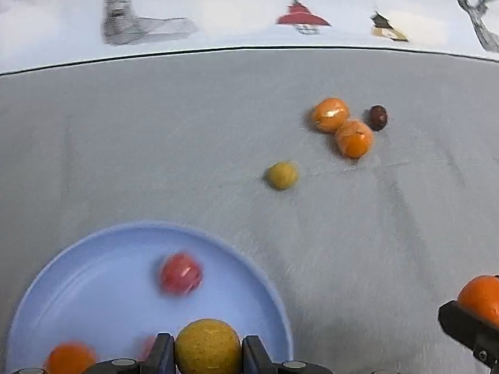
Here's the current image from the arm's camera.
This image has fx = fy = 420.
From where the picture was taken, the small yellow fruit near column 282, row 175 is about 37 cm away.
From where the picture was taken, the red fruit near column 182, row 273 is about 30 cm away.
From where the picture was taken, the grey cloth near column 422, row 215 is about 37 cm away.
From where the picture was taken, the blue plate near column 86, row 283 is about 31 cm away.
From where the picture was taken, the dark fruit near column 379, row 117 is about 42 cm away.
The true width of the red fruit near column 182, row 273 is 3 cm.
